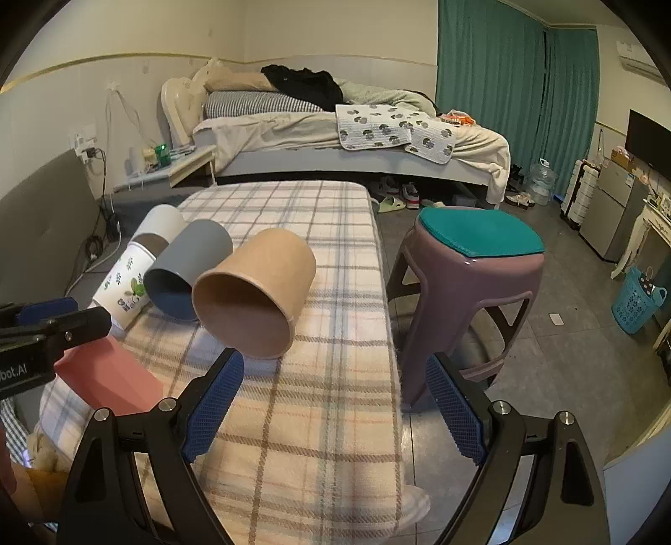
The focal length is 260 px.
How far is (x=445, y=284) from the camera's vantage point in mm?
438

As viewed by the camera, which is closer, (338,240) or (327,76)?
(338,240)

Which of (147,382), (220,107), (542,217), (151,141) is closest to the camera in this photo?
(147,382)

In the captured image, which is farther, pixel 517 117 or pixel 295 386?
pixel 517 117

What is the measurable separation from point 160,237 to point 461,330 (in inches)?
20.61

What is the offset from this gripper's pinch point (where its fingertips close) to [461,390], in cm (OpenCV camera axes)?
(4.3, 0.2, -5.2)

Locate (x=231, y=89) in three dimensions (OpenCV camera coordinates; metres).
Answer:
(-0.697, -1.303, 1.288)

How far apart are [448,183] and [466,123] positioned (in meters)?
0.525

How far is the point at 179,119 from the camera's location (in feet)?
3.647

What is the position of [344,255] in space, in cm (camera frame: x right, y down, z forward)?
(1.1, -3.2, 31.5)

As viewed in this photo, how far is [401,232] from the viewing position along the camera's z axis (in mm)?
1318

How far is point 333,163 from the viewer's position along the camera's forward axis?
1.316m

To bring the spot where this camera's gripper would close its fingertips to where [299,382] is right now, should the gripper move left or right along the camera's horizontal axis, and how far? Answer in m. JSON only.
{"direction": "left", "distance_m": 0.029}

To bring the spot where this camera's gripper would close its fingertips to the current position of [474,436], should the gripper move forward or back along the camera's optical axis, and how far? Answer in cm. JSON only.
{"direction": "back", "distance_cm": 6.9}

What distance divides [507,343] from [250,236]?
71.6cm

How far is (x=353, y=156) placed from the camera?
4.229 ft

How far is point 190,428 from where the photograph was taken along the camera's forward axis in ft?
0.199

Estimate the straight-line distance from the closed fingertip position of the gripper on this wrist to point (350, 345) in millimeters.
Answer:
90

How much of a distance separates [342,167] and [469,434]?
4.731 ft

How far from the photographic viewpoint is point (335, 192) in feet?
1.547

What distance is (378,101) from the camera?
140.7cm

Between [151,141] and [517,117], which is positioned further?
[517,117]

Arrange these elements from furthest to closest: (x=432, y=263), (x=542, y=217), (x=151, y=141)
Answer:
(x=542, y=217), (x=151, y=141), (x=432, y=263)

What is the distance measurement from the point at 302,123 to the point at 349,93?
627 mm

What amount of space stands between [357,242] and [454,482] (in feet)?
2.137

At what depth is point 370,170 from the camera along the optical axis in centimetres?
134.1

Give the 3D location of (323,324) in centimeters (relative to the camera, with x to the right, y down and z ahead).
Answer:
(-1.1, 3.9, 23.4)
